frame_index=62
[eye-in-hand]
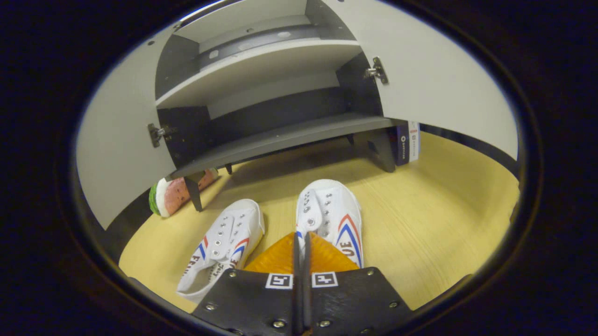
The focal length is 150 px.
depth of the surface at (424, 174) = 23.8 cm
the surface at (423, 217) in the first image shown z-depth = 15.5 cm
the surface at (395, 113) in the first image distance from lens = 19.2 cm
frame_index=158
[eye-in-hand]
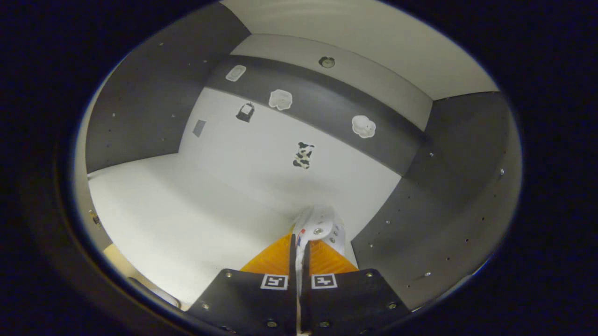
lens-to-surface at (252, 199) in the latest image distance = 30.5 cm
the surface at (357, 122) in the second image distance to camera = 25.1 cm
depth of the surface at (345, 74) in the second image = 22.7 cm
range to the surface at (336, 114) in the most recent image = 25.2 cm
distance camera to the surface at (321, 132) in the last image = 26.5 cm
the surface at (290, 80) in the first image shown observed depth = 43.2 cm
